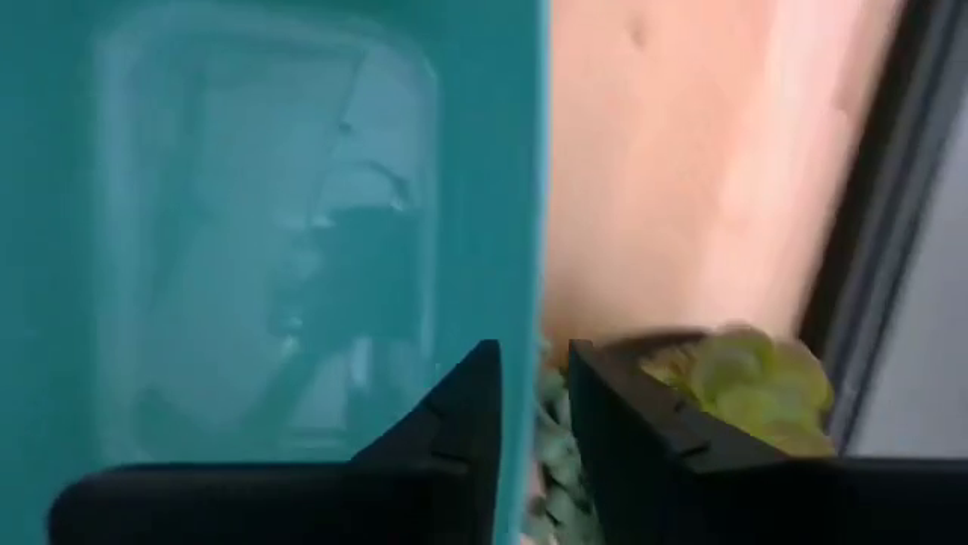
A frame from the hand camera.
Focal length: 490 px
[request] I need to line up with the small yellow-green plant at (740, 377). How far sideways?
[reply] Maybe 6.5 cm right.
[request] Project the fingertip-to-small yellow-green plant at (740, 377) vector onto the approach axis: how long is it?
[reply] Roughly 3.0 cm.
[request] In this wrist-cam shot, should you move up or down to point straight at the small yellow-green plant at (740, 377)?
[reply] Move down in the image.
